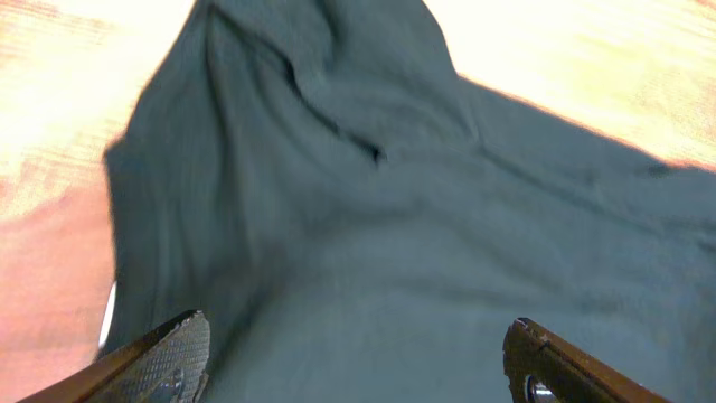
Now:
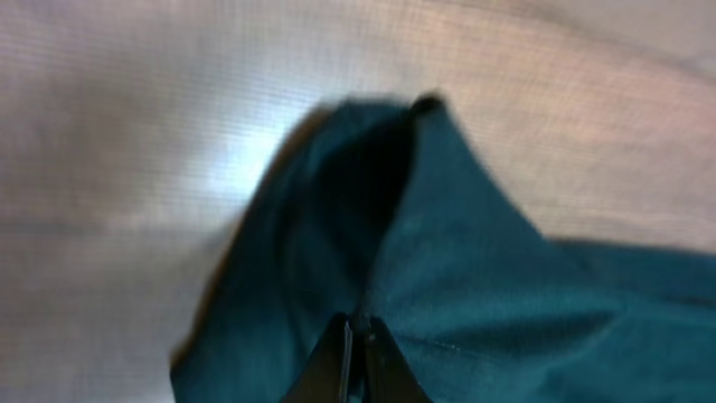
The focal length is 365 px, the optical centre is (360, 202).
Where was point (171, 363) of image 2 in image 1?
[105, 149]
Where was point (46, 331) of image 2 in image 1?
out of view
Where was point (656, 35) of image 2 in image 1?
out of view
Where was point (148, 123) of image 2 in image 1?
out of view
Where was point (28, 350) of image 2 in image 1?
out of view
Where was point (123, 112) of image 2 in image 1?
out of view
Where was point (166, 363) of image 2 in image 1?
[105, 150]
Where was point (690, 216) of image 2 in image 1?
[658, 123]
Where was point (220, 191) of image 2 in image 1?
out of view
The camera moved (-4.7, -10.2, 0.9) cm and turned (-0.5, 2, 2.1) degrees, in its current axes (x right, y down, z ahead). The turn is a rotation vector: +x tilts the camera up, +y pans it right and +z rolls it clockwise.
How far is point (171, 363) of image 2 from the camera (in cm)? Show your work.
Match in image 1: (105, 149)
Lens distortion: small
Corrected for the turn = (105, 149) rotated by (0.5, -2, -2.1) degrees = (83, 154)
Parallax in y = 154 - 363 = -209 px
Pixels from centre = 154 - 202 = -48 px
Depth = (focal length × move down - pixels from centre × move ahead) / parallax = (365 × (-10.2) - (-48) × 0.9) / (-209) = (-3723 - (-43.2)) / (-209) = -3679.8 / (-209) = 17.6 cm
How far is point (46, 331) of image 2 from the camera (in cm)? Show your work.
Match in image 1: out of view, so can't triangulate
Depth by eye ≈ 15.6 cm
